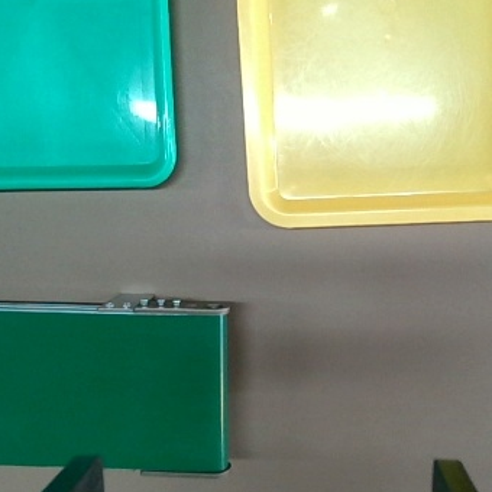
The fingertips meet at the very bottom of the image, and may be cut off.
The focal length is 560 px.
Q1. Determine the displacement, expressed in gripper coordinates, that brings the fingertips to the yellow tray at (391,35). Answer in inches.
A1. 3.5 in right, 9.1 in up, 14.7 in forward

